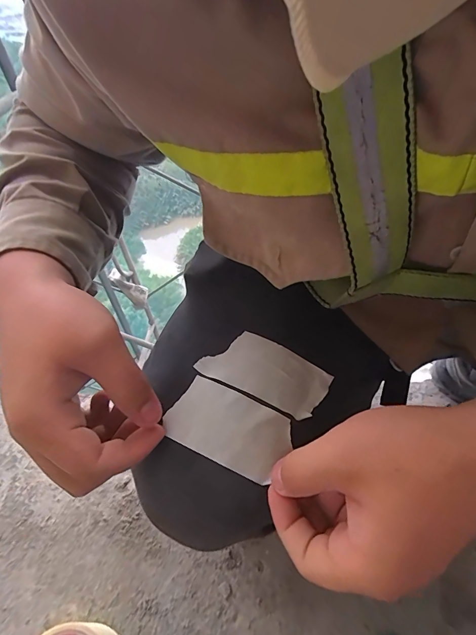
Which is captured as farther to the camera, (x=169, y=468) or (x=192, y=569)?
(x=192, y=569)

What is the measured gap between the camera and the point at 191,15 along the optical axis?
15.2cm

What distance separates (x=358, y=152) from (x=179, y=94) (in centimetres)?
9.2

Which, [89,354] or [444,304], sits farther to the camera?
[444,304]

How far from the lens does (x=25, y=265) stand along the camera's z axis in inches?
8.84

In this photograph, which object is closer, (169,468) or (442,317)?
(169,468)

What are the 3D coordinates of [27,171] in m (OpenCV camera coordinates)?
(-0.168, -0.116, 0.277)

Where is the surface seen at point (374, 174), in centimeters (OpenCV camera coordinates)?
(7.0, -7.4, 17.9)

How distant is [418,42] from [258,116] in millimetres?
72

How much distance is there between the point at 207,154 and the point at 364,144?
8.0 cm

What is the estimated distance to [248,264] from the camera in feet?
0.788

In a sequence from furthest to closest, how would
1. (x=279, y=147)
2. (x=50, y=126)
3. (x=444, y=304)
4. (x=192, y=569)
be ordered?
(x=192, y=569), (x=50, y=126), (x=444, y=304), (x=279, y=147)

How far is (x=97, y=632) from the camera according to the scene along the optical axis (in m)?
0.305

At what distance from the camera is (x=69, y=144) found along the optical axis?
0.999 feet

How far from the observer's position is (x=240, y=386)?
24.7 centimetres

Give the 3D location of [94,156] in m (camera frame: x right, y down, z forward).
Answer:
(-0.134, -0.150, 0.323)

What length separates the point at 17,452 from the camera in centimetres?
70.1

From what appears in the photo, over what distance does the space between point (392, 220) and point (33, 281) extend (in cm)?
21.8

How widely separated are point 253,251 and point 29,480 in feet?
1.432

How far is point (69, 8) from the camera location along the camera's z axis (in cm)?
16.3

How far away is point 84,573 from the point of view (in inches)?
14.72

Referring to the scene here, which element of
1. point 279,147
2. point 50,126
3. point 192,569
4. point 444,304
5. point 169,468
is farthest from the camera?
point 192,569

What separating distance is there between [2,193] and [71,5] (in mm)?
162
